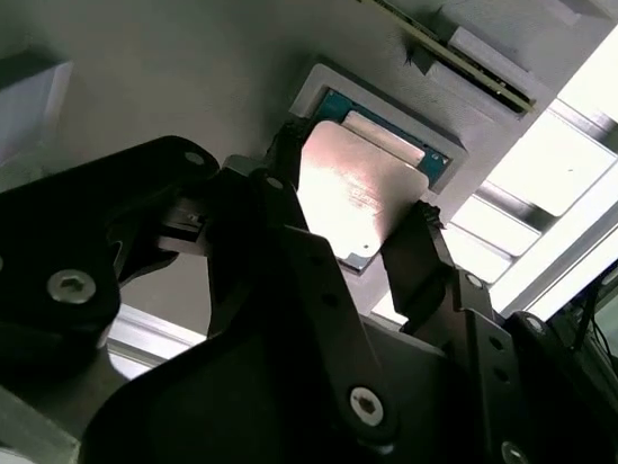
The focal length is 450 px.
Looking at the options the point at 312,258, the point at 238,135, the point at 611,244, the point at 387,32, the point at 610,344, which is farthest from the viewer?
the point at 610,344

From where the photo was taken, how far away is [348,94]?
0.437 feet

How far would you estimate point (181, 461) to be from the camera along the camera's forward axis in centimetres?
5.4

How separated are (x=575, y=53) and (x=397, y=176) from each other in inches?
2.65

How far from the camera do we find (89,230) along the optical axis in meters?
0.075

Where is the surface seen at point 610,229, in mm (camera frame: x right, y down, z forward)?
(123, -1, 178)

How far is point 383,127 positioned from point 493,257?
3.44 inches

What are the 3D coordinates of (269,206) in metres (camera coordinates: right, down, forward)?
(-0.009, -0.006, 0.099)

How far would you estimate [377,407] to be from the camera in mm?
64

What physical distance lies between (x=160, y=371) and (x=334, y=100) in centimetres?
9.6

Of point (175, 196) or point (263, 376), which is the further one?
point (175, 196)

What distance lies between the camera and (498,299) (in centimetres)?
20.1

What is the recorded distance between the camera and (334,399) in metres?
0.061

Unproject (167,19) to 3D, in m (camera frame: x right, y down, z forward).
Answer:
(-0.043, -0.065, 0.134)

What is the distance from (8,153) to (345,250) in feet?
0.363

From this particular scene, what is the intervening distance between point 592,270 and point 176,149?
0.179 m

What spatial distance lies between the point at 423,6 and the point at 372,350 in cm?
10.6

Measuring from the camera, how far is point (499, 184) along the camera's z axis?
0.169 meters

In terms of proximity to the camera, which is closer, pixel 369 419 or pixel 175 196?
pixel 369 419

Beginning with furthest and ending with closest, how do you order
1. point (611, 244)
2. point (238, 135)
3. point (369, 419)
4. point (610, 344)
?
point (610, 344), point (611, 244), point (238, 135), point (369, 419)

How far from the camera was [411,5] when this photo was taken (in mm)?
129

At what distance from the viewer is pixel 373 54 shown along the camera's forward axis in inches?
5.42

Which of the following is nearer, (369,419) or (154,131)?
(369,419)
